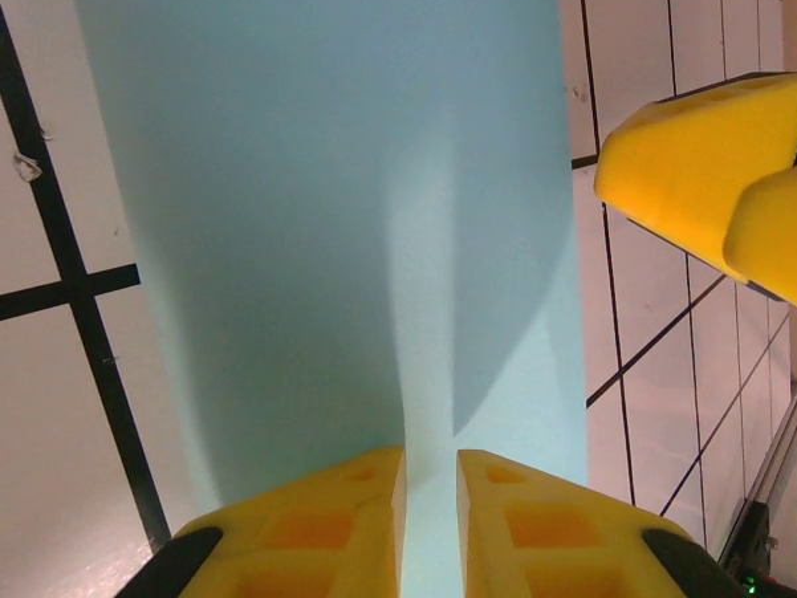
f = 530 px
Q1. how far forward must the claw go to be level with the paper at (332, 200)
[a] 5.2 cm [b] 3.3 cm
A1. [a]

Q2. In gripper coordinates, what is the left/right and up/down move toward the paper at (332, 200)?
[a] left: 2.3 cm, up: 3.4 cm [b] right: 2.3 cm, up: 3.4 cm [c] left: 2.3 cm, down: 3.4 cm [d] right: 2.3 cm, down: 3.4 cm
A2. [a]

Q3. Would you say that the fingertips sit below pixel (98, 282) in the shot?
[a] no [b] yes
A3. [b]

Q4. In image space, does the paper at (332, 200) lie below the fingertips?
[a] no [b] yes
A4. [a]

